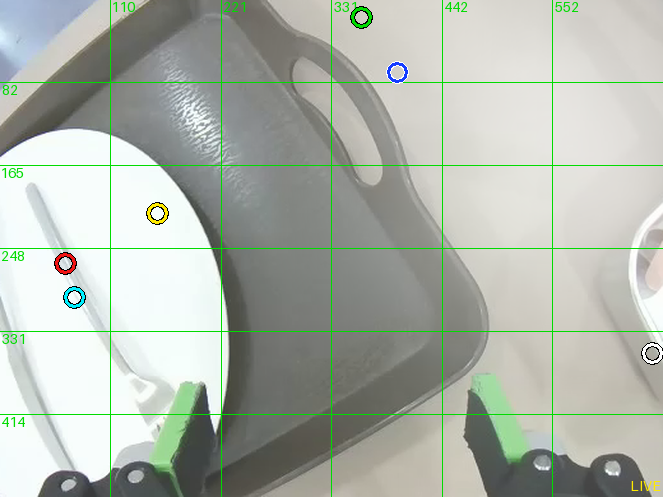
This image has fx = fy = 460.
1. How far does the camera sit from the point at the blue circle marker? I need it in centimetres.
25.6
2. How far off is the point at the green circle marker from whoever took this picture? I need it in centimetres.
26.4
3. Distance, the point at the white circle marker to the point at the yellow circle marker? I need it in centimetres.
26.6
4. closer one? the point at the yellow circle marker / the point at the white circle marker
point at the white circle marker
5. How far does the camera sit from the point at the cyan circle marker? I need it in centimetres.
25.4
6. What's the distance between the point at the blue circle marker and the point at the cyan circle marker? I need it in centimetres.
23.7
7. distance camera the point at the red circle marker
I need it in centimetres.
25.6
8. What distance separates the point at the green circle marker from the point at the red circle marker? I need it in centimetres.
23.9
